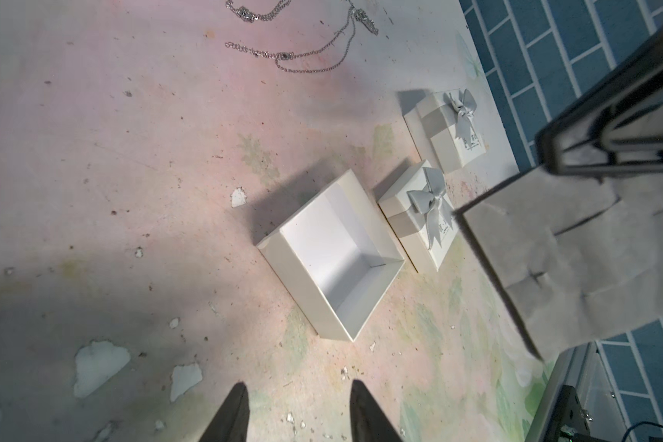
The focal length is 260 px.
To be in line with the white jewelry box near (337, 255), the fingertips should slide 0.03 meters right.
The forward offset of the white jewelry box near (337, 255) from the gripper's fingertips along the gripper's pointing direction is 0.10 meters.
